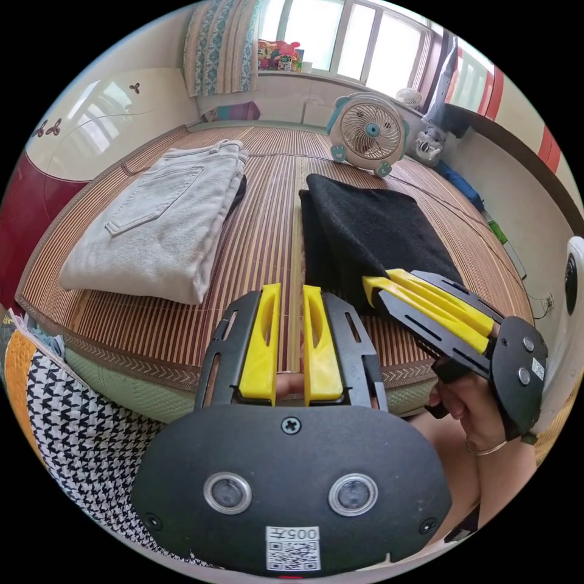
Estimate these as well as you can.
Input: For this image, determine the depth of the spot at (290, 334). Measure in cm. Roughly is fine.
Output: About 24 centimetres
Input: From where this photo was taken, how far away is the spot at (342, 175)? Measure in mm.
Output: About 505 millimetres
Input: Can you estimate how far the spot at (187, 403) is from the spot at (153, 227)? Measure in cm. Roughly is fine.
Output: About 25 centimetres
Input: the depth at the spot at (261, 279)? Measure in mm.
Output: About 269 millimetres
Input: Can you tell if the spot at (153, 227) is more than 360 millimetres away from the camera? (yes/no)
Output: No
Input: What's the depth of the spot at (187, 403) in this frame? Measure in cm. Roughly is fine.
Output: About 20 centimetres
